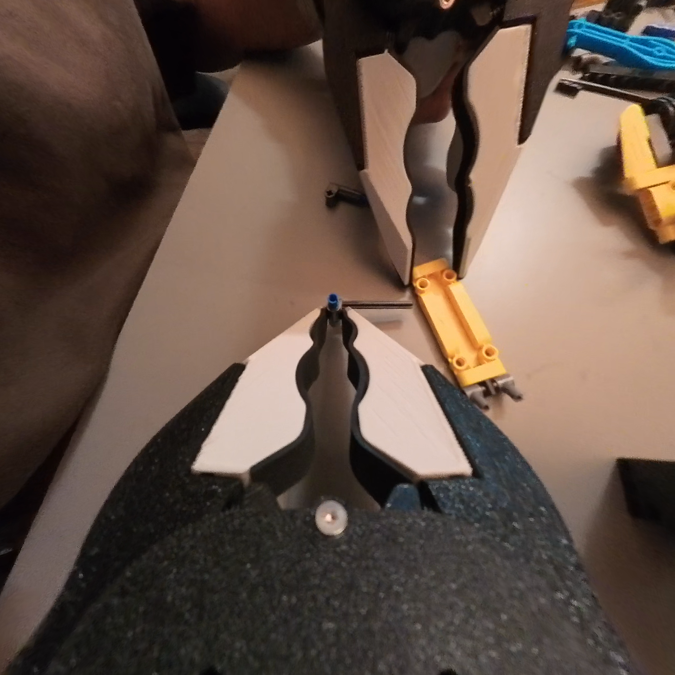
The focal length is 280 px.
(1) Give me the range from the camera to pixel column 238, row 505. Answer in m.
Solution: 0.060 m or so.
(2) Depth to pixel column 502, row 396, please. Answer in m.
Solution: It's roughly 0.147 m from the lens.
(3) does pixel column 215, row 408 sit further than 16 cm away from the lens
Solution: No.
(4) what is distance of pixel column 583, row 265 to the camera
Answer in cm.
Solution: That's 16.3 cm.
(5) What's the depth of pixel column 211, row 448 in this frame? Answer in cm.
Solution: Maybe 6.8 cm.
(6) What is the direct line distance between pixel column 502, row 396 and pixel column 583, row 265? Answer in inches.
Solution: That's roughly 3.6 in.
